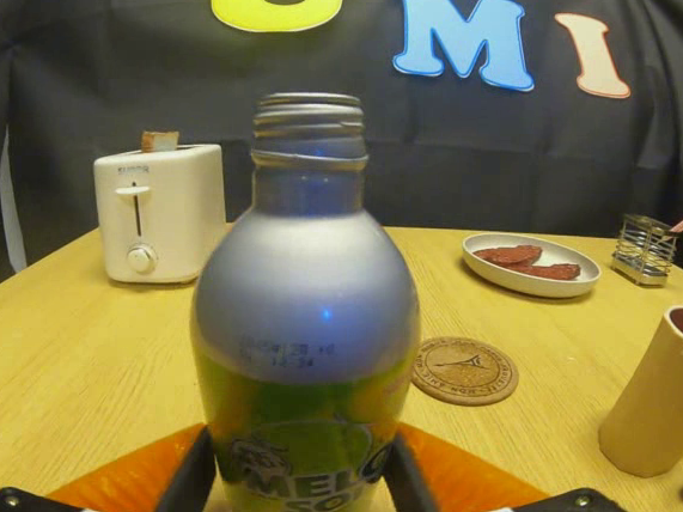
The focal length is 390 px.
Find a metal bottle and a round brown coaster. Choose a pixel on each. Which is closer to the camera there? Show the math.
Metal bottle: at (303, 324), depth: about 8.3 cm
Round brown coaster: at (462, 372), depth: about 25.6 cm
Depths: 8.3 < 25.6
Closer: metal bottle
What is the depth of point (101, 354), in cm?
27.5
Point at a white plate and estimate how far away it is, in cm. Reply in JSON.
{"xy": [520, 282], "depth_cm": 37.5}
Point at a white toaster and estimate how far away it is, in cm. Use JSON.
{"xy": [159, 187], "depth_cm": 34.7}
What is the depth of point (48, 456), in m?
0.17
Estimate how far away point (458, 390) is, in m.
0.24
